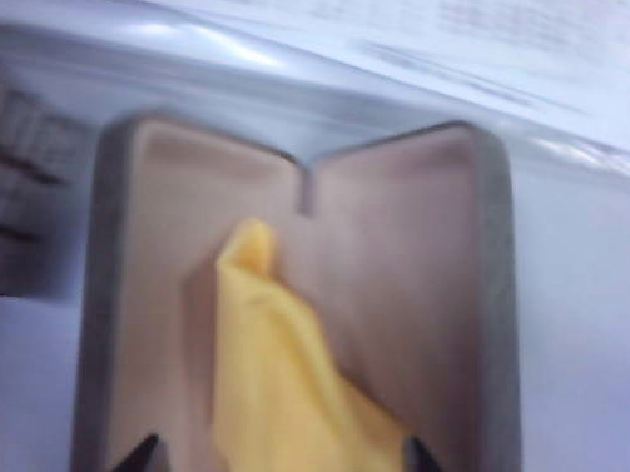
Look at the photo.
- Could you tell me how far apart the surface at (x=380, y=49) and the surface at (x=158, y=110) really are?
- 3.0 inches
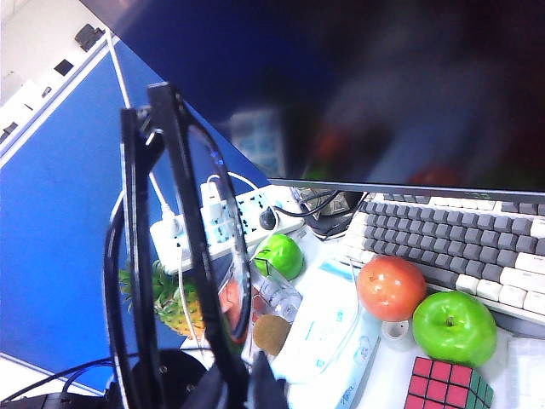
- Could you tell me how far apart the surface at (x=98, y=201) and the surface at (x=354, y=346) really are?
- 18.4 inches
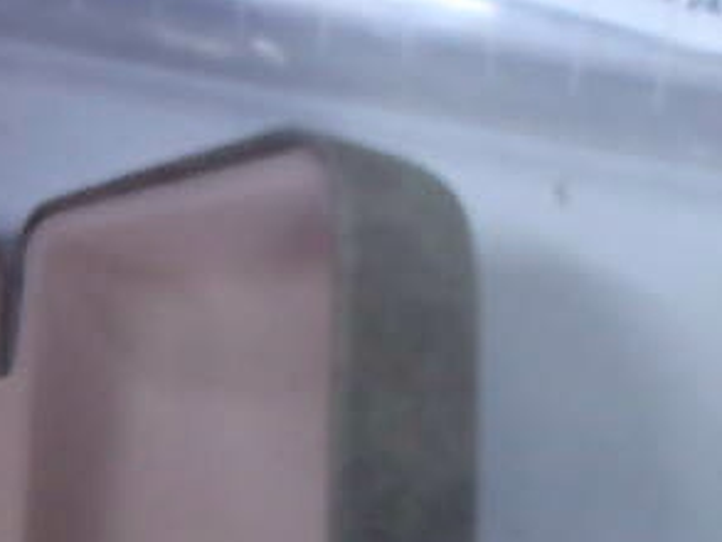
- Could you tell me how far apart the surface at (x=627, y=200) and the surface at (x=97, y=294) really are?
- 2.6 inches
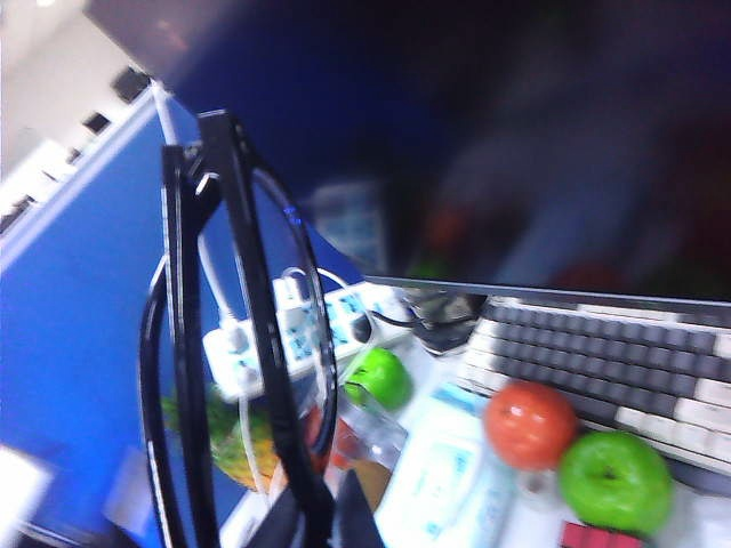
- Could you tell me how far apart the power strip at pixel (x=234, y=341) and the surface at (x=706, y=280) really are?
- 21.6 inches
